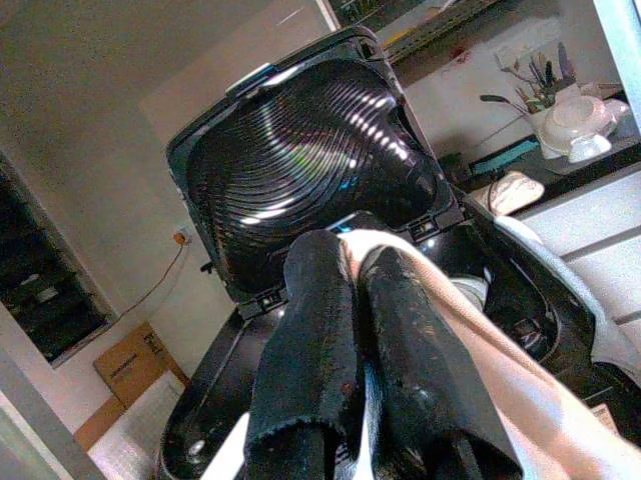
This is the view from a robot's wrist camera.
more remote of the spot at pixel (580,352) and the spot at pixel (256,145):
The spot at pixel (256,145)
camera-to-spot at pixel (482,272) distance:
734mm
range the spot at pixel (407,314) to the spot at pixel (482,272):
726mm
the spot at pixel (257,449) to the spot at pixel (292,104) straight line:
798mm
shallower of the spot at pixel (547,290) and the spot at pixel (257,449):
The spot at pixel (257,449)
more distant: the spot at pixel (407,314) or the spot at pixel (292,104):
The spot at pixel (292,104)
